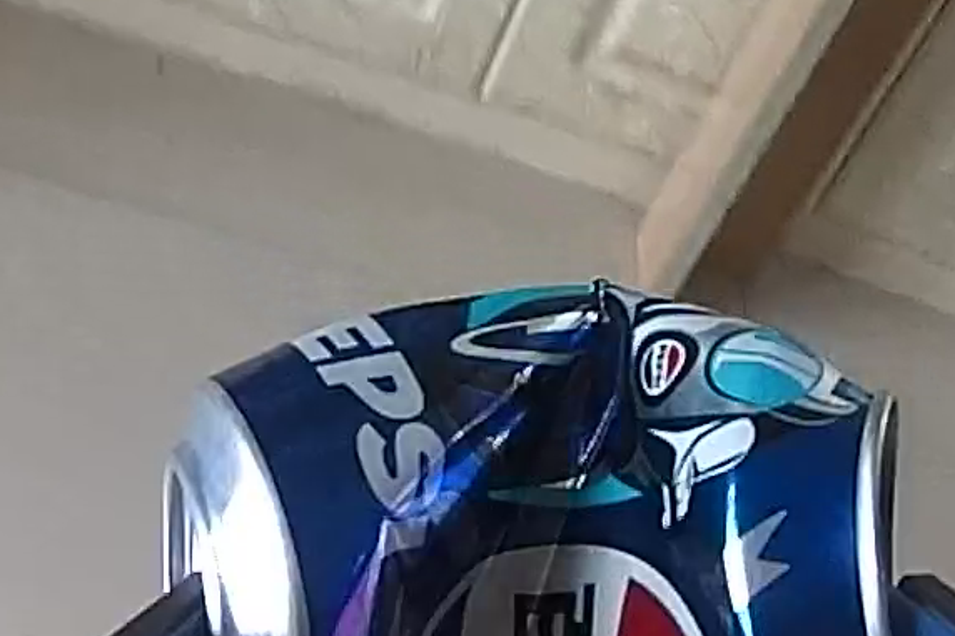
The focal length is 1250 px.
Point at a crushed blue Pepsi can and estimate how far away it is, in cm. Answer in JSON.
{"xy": [545, 566], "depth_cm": 13.0}
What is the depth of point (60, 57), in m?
1.047
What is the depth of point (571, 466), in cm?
13.4
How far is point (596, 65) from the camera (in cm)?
110.4
